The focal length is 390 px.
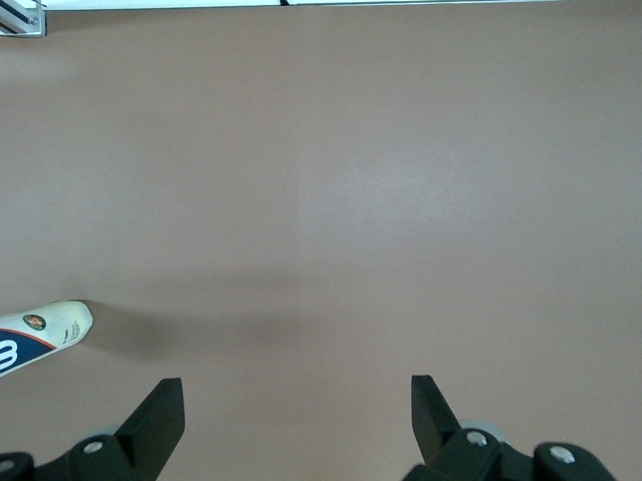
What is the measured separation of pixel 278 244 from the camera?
624 millimetres

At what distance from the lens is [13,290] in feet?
2.10

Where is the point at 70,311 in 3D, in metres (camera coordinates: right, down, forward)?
(-0.382, 0.105, 0.582)

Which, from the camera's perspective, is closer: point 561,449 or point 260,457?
point 561,449

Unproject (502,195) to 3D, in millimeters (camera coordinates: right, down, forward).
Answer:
(282, -73, 610)

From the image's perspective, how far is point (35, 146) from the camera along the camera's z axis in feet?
2.06

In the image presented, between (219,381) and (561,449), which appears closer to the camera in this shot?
(561,449)

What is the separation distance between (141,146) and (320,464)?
0.60 metres

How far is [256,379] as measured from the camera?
636 millimetres

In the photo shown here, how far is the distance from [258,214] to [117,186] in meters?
0.23

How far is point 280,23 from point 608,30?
507 millimetres

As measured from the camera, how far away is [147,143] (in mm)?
623

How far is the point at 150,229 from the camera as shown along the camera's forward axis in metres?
0.63

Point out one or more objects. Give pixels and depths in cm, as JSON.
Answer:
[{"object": "can", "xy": [45, 329], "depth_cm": 50.4}]

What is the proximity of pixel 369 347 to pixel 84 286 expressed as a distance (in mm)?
480

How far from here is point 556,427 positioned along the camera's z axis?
625 mm

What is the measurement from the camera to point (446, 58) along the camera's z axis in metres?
0.60
